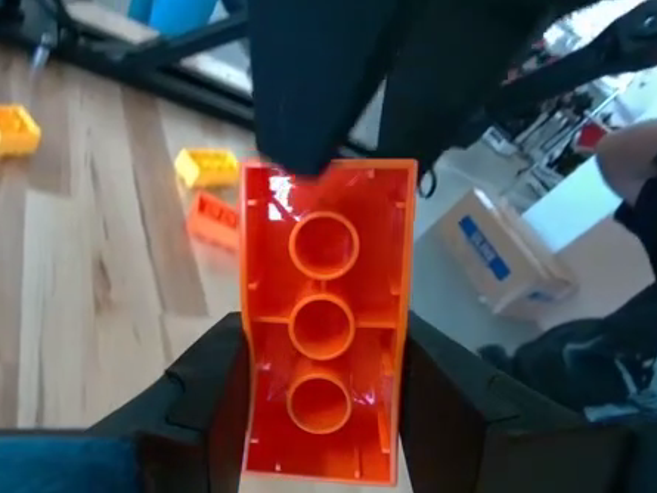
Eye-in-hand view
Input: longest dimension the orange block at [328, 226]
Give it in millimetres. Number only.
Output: 62
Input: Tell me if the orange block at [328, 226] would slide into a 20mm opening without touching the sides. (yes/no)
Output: no
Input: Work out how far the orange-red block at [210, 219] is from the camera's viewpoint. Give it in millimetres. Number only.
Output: 417
